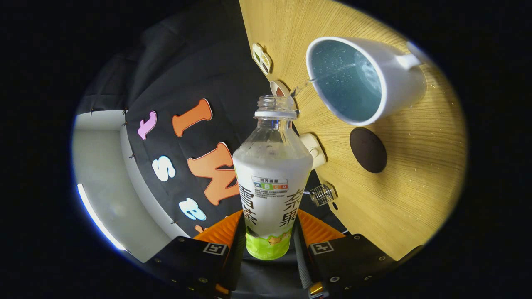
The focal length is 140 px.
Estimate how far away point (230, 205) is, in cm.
71.9
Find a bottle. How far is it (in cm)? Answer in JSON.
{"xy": [272, 158], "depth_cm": 7.9}
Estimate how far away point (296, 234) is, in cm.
9.7
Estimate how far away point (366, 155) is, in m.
0.230
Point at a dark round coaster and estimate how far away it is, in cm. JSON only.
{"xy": [368, 148], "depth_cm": 21.5}
